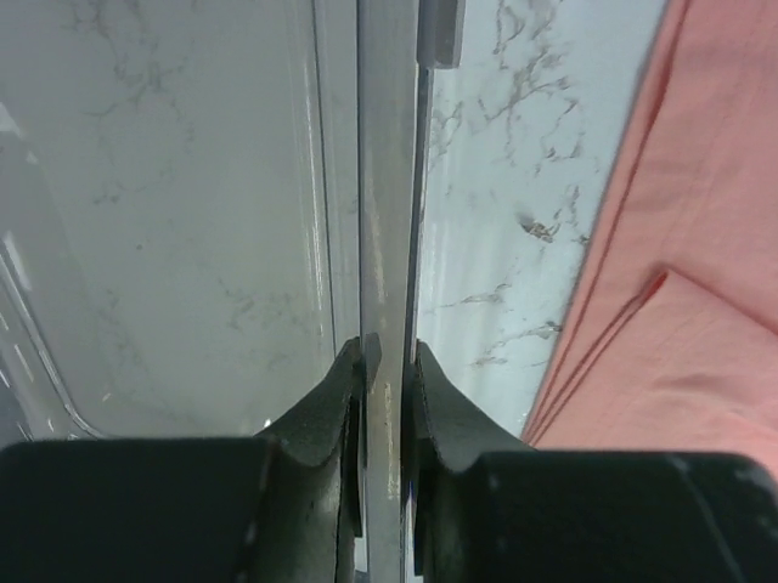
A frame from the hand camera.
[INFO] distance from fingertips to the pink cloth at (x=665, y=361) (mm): 127
